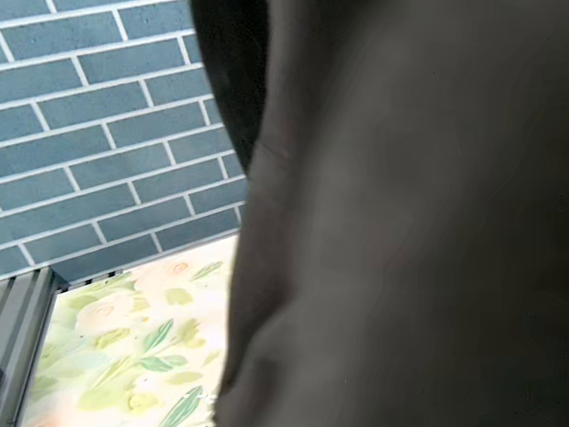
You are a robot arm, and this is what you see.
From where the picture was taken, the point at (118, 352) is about 58.0 centimetres away.
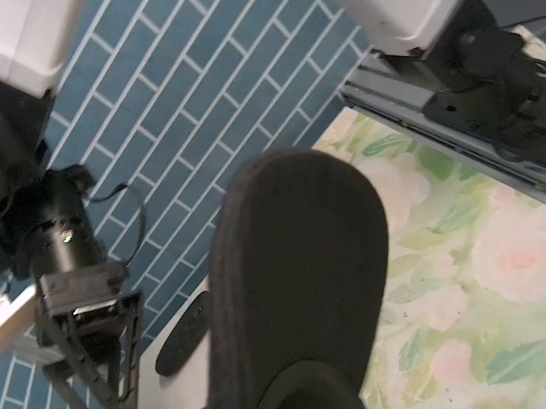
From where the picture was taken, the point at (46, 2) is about 26.4 centimetres away.
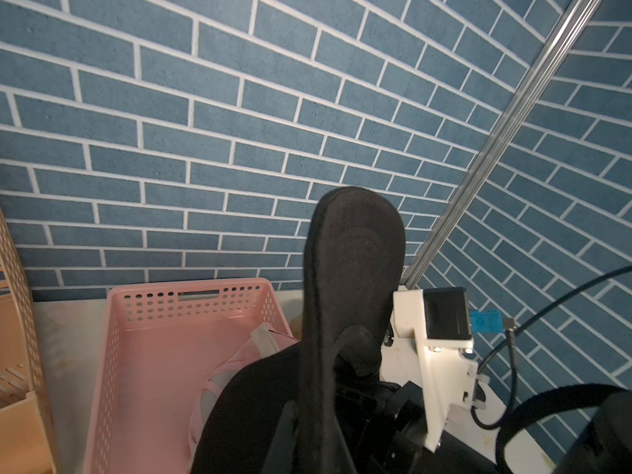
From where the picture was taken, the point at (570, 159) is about 52.7 centimetres away.
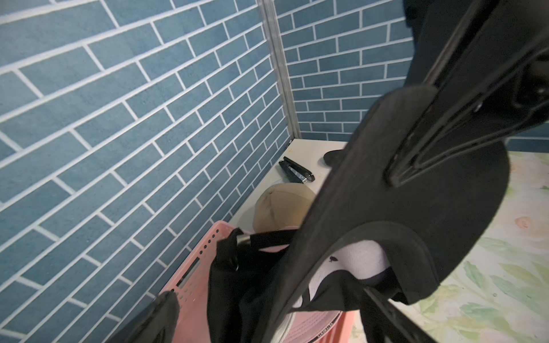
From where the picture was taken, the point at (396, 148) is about 7.8 centimetres away.
